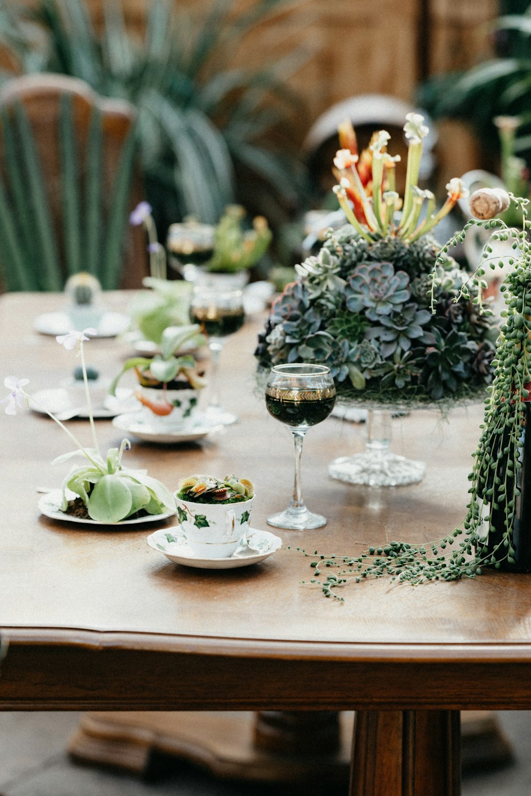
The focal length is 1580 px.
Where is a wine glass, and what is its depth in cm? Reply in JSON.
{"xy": [298, 413], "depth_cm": 167.1}
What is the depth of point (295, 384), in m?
1.664
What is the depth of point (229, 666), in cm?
142.3
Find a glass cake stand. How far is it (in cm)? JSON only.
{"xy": [380, 442], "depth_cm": 192.7}
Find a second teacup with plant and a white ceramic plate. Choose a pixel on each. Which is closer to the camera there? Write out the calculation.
Second teacup with plant: at (168, 378), depth ~ 198.2 cm
White ceramic plate: at (56, 512), depth ~ 170.6 cm
Compare the depths: 170.6 < 198.2
Closer to the camera: white ceramic plate
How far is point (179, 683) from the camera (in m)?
1.432
